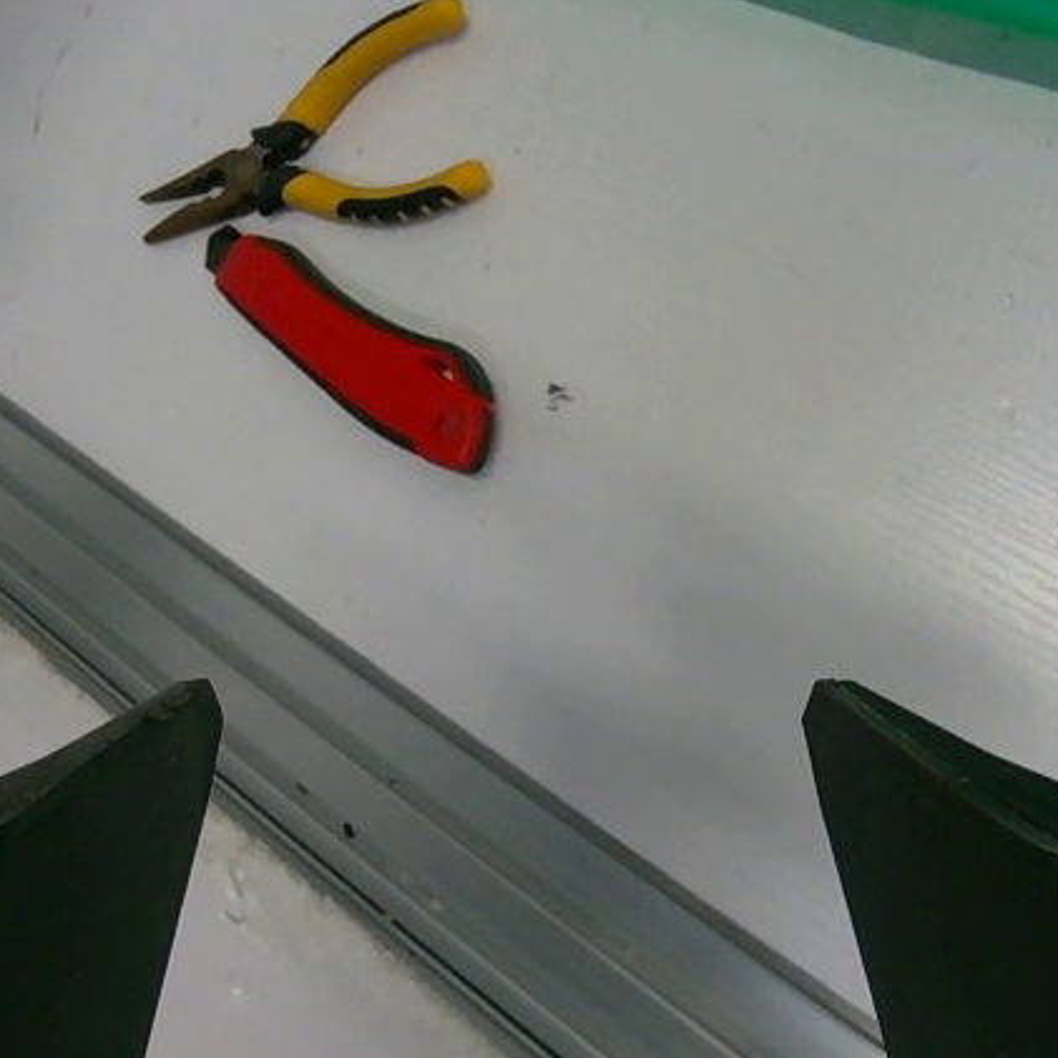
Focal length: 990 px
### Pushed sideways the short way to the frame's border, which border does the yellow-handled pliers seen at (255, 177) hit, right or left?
Left

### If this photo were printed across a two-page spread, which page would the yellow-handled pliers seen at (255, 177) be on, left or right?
Left

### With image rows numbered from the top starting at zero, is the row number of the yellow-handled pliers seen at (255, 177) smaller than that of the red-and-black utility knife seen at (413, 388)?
Yes

